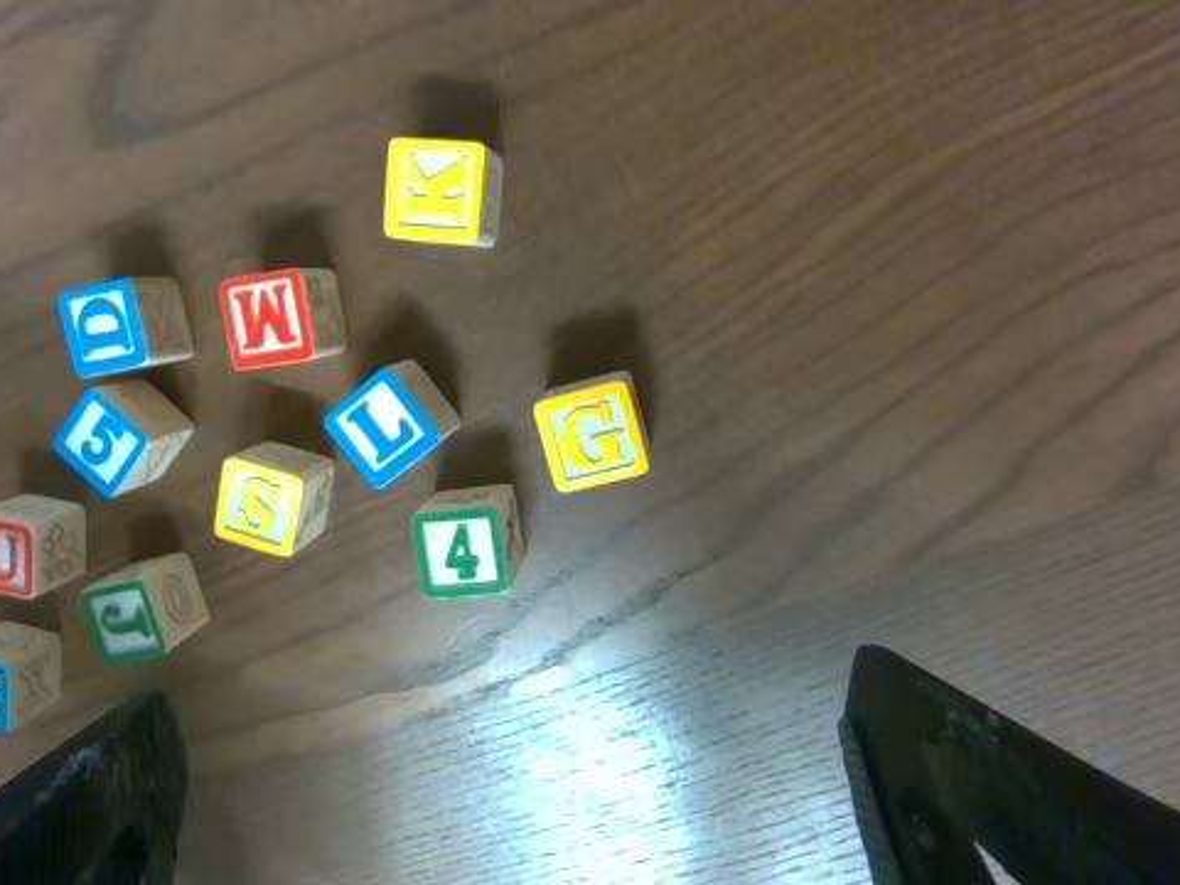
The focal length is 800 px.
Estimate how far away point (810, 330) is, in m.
0.26
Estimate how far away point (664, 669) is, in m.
0.29
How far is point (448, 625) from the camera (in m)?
0.30
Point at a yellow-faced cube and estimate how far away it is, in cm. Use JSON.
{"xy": [586, 414], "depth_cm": 24.5}
